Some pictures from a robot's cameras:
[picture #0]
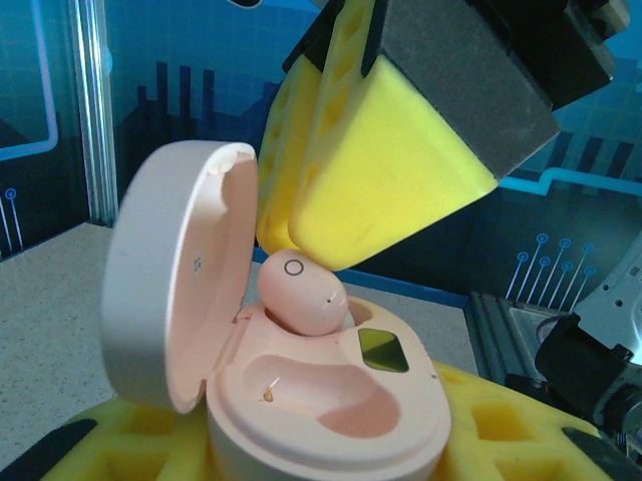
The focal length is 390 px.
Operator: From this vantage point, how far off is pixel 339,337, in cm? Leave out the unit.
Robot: 7.5
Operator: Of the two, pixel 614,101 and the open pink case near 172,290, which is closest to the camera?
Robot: open pink case near 172,290
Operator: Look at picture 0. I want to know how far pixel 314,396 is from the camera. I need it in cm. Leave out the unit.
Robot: 6.3
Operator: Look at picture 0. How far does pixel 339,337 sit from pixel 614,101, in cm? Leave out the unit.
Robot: 66.7
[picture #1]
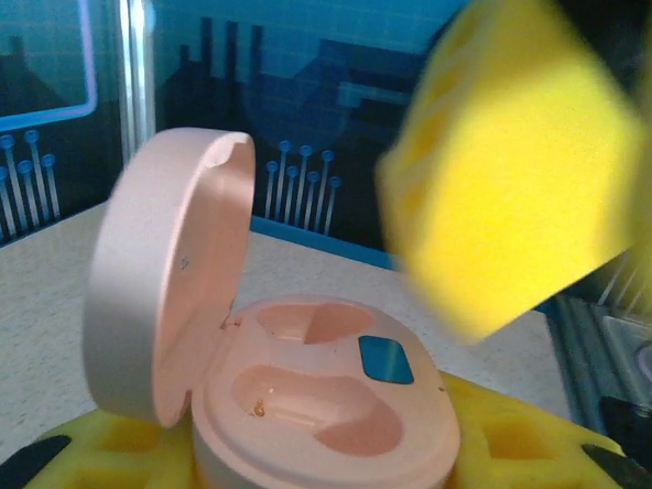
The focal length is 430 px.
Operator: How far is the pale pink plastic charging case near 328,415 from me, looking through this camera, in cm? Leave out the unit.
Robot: 6.3
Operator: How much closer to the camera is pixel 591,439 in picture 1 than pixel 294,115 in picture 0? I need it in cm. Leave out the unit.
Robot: 4.5
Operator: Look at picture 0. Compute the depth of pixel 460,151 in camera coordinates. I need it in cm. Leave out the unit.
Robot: 7.3
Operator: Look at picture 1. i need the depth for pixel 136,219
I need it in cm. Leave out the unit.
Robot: 4.2
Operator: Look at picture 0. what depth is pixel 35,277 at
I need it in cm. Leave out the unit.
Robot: 55.6
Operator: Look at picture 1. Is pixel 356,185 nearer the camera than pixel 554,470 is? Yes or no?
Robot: No.
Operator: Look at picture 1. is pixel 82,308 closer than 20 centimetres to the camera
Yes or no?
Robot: No.
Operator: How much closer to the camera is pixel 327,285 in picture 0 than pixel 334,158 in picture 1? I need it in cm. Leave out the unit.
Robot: 58.8
